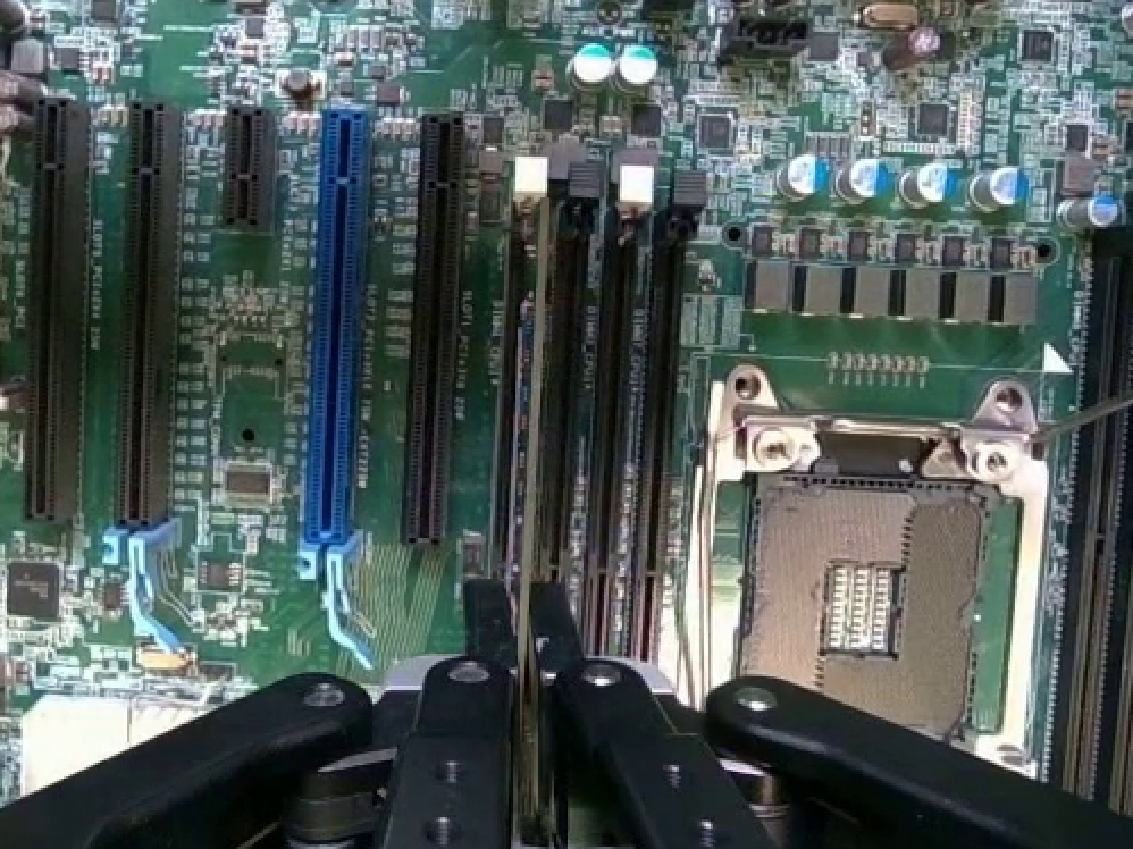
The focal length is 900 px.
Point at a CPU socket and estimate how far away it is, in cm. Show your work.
Position in the image: (868, 582)
Edge pixels: (690, 515), (1043, 580)
Apparent size = sqrt((1043 - 690)^2 + (580 - 515)^2) = 359 px
Real size: about 7.9 cm
Depth = focal length * real size / apparent size = 900 * 7.9 / 359 = 19.8 cm
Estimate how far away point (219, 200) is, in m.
0.195
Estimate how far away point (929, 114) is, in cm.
18.9
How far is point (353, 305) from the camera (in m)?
0.190
